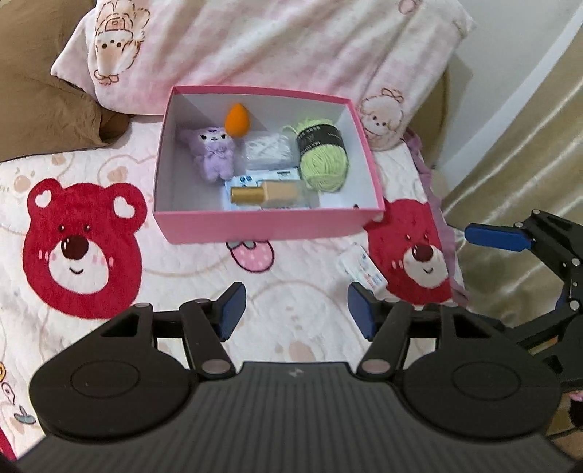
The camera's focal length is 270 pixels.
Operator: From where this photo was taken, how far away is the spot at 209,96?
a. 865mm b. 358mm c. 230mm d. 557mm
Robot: b
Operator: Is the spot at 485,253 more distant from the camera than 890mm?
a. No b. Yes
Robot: a
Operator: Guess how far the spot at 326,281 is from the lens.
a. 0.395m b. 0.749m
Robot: a
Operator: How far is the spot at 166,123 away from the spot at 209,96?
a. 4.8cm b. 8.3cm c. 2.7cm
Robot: b
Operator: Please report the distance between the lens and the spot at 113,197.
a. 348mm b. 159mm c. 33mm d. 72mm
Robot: a
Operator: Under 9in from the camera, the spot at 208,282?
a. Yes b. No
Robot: b
